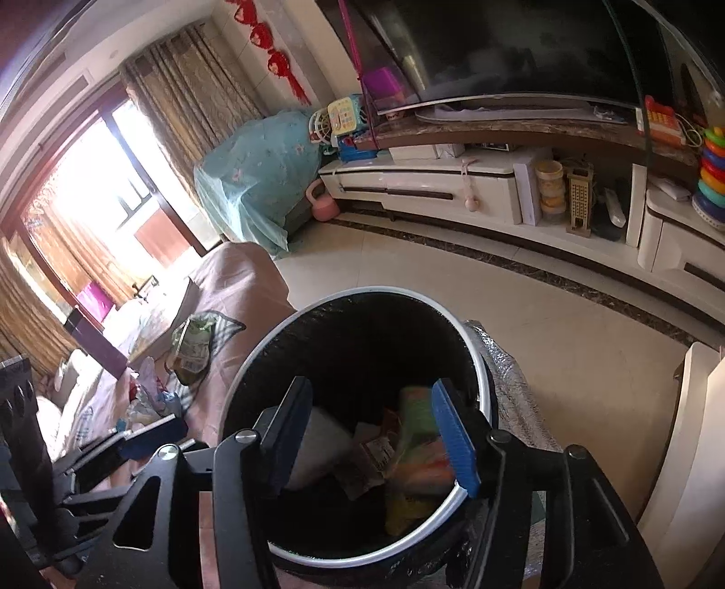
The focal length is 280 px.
Kindly provide the distance between point [543, 456] and the bin at pixel [480, 376]. Tell me briefly. Around 0.070 metres.
Could you estimate how far the bin at pixel [480, 376] is from the camera? Tell me briefly. About 0.134 metres.
What's the front-to-back distance from point [508, 446] to point [369, 306], relative to the camera? Tell me briefly. Estimated 0.158 metres.
Find the depth of point [153, 283]. Tell me briefly. Depth: 2.852 metres.
Camera distance of point [142, 227]? Tell me briefly. Approximately 2.591 metres.
depth from camera for point [385, 288]
Tell me briefly. Approximately 0.213 metres.
Is point [543, 456] less than 0.048 metres from the camera? no
